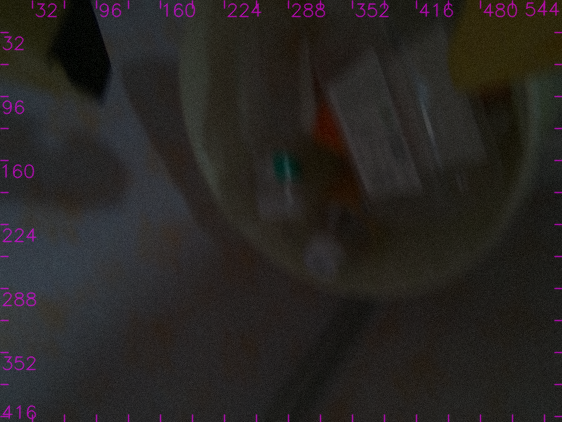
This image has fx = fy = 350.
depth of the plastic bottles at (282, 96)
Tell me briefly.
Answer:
Estimated at 10.9 inches.
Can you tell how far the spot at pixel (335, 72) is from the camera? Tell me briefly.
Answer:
About 8.9 inches.
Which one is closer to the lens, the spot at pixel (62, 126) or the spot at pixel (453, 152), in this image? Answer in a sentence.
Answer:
Pretty sure it's the spot at pixel (453, 152).
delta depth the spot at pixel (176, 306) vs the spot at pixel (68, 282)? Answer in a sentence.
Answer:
My estimate is 1.9 inches.
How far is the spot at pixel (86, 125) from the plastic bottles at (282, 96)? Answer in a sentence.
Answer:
My estimate is 8.0 inches.
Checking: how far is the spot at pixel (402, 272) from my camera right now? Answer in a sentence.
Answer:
It's 10.5 inches away.
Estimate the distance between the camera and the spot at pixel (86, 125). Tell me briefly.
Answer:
Roughly 13.3 inches from the viewpoint.
